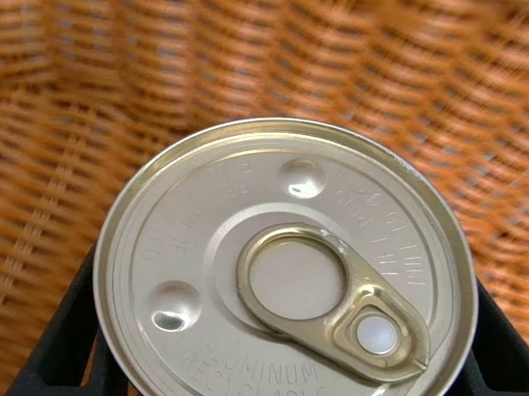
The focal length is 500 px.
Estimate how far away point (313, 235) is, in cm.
8.9
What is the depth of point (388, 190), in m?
0.10
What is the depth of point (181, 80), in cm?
16.0
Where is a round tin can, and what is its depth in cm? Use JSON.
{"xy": [267, 178], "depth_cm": 9.7}
